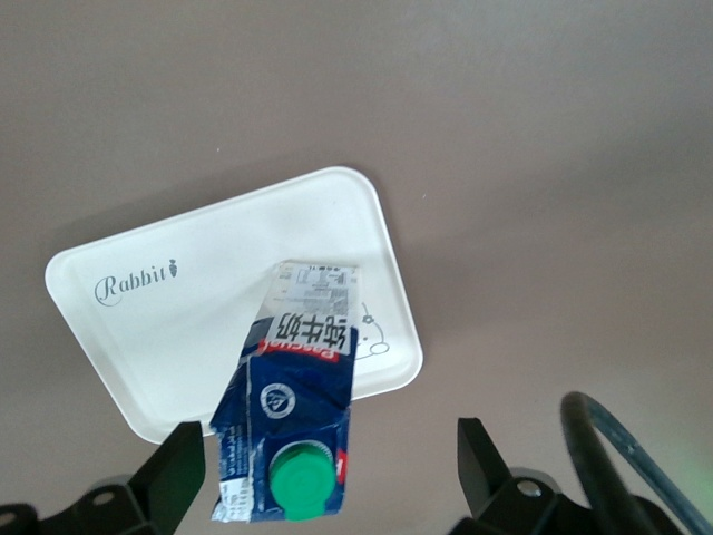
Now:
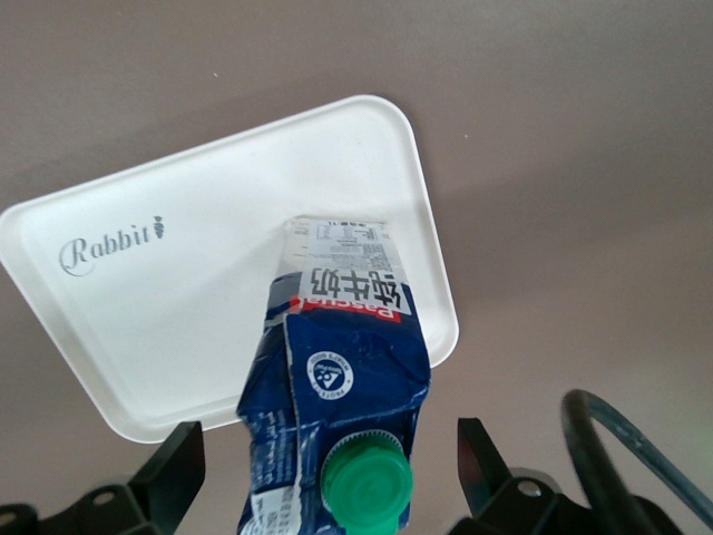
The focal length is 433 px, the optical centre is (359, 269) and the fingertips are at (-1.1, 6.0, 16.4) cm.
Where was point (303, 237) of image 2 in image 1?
[285, 282]
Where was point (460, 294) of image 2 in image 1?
[424, 326]
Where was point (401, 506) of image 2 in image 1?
[324, 495]
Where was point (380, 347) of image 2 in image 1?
[317, 381]
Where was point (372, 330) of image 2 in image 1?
[313, 368]
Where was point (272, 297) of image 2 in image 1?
[249, 337]
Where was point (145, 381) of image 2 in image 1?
[160, 391]
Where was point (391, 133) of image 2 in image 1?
[360, 195]
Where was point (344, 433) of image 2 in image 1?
[286, 442]
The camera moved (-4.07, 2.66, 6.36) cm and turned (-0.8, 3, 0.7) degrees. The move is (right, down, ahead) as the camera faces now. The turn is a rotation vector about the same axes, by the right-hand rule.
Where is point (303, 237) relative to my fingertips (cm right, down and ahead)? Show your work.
Same point in image 1: (285, 282)
Lens distortion: small
With the camera's turn undone = (285, 282) rotated by (0.8, -3, -0.7) degrees = (262, 277)
Shift in x = 262 - 303 = -41 px
Pixels from centre = 262 - 359 = -97 px
Depth = (focal length × move right - pixels from centre × move ahead) / shift = (433 × (-4.07) - (-97) × 6.36) / (-41) = (-1762.31 - (-616.92)) / (-41) = -1145.39 / (-41) = 27.9 cm
Right of the camera = (x - centre x) × depth / focal length = (303 - 359) × 27.9 / 433 = -3.6 cm
Down from the camera = (y - centre y) × depth / focal length = (237 - 269) × 27.9 / 433 = -2.1 cm
Offset = (right, down, depth) - fingertips = (-3.6, -2.1, 27.9) - (-1.1, 6.0, 16.4) = (-2.5, -8.1, 11.5) cm
Is that point where the fingertips would close? no
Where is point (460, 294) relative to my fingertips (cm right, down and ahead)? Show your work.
Same point in image 1: (424, 326)
Lens distortion: small
With the camera's turn undone = (424, 326) rotated by (0.8, -3, -0.7) degrees = (402, 319)
Shift in x = 402 - 460 = -58 px
Pixels from centre = 402 - 359 = 43 px
Depth = (focal length × move right - pixels from centre × move ahead) / shift = (433 × (-4.07) - 43 × 6.36) / (-58) = (-1762.31 - 273.48) / (-58) = -2035.79 / (-58) = 35.1 cm
Right of the camera = (x - centre x) × depth / focal length = (460 - 359) × 35.1 / 433 = 8.2 cm
Down from the camera = (y - centre y) × depth / focal length = (294 - 269) × 35.1 / 433 = 2.0 cm
Offset = (right, down, depth) - fingertips = (8.2, 2.0, 35.1) - (-1.1, 6.0, 16.4) = (9.3, -4.0, 18.7) cm
Is that point where the fingertips would close? no
